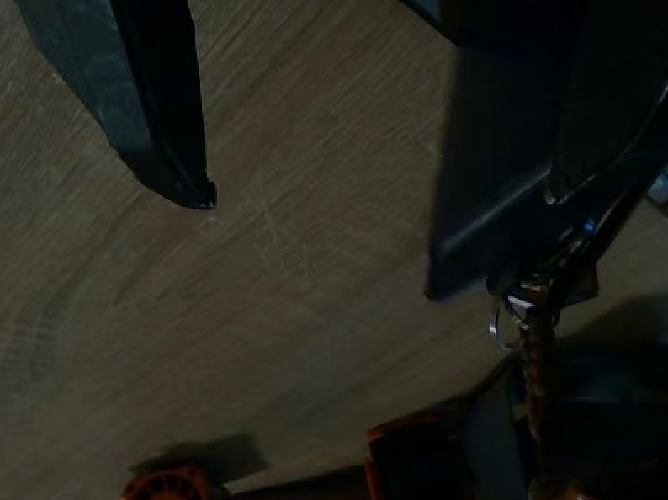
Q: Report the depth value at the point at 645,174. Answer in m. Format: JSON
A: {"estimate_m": 0.093}
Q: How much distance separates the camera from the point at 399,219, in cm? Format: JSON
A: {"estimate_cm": 27.2}
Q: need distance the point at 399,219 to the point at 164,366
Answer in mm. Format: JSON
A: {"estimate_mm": 142}
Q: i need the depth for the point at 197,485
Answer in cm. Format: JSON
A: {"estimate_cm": 42.6}
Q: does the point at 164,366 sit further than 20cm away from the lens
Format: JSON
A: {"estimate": true}
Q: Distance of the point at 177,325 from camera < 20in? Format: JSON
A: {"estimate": true}
